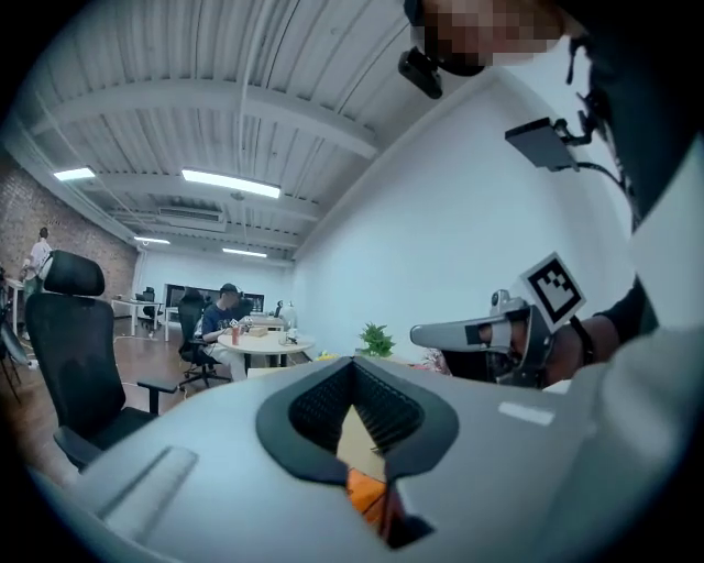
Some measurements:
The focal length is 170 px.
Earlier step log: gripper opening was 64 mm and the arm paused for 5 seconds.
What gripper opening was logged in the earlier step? The logged gripper opening was 64 mm.
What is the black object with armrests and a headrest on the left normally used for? Sitting on
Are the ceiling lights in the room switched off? No, the ceiling lights are on.
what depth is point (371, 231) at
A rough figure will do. 1.9 meters
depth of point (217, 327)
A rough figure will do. 1.5 meters
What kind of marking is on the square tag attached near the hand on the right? A black and white blocky marker pattern
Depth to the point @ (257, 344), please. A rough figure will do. 1.3 meters
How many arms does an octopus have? An octopus has eight arms.
